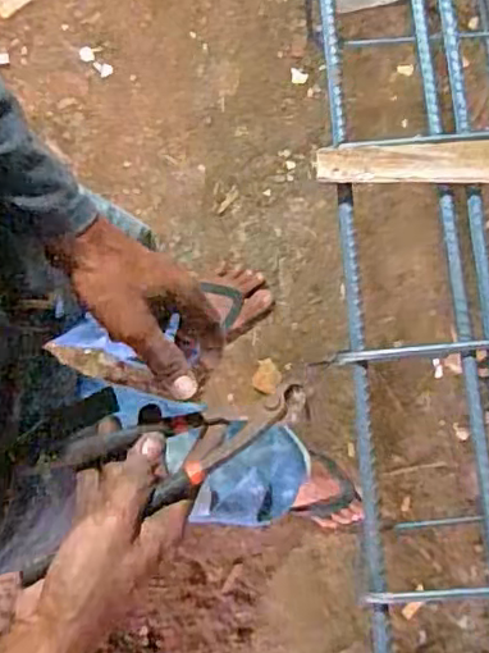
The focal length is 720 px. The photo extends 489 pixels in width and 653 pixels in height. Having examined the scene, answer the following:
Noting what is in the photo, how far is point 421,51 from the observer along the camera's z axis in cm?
129.5

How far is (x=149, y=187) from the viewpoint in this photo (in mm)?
1320

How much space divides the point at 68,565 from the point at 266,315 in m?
0.85

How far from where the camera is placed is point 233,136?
1322 millimetres

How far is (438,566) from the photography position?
4.193 ft

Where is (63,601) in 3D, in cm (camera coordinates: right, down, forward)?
(-10.3, 15.6, 47.1)

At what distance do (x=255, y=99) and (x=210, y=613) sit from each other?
897mm

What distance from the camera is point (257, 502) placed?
1091mm

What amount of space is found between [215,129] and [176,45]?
7.61 inches

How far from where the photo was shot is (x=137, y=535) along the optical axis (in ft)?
1.65

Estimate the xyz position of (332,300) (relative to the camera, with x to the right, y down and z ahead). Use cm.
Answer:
(15.9, -5.4, 127.3)

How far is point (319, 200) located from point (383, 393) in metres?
0.36

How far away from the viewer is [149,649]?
1.30 metres

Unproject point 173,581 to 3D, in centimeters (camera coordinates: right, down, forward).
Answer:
(-10.8, 40.7, 129.5)

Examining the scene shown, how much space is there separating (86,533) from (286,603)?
853 mm

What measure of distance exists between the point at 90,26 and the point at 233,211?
47.1 cm

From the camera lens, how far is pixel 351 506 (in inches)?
48.00

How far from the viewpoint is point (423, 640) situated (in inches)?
50.72
